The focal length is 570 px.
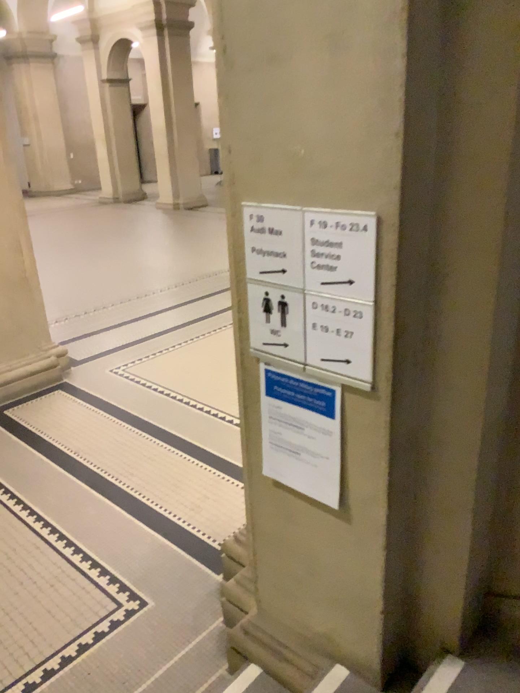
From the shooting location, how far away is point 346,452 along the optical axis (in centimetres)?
160

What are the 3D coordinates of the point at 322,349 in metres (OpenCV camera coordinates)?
(0.17, 0.03, 1.54)

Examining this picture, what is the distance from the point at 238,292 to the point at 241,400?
41 cm

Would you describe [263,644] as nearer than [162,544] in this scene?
Yes

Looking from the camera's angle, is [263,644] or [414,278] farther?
[263,644]

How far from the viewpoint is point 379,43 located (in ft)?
3.93

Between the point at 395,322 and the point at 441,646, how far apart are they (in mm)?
1088

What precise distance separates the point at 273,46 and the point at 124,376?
12.7ft

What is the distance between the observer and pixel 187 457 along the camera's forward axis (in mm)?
3717

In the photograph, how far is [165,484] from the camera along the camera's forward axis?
344cm

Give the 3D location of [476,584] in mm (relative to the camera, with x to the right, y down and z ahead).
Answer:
(676, 763, 1774)

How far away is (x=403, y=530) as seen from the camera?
1.70 m

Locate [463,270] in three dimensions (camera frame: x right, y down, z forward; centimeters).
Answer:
(49, -16, 137)

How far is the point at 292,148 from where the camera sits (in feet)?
4.65

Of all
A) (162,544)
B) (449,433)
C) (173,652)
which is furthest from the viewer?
(162,544)

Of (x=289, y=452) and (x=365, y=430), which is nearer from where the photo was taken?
(x=365, y=430)

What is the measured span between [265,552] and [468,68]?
63.4 inches

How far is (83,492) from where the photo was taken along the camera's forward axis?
3.42 meters

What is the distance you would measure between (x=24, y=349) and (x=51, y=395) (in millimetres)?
453

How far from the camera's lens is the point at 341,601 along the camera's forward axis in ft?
5.94

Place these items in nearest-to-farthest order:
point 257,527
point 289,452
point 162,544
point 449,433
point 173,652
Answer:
1. point 449,433
2. point 289,452
3. point 257,527
4. point 173,652
5. point 162,544

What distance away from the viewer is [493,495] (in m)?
1.69

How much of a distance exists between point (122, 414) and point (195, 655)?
88.0 inches
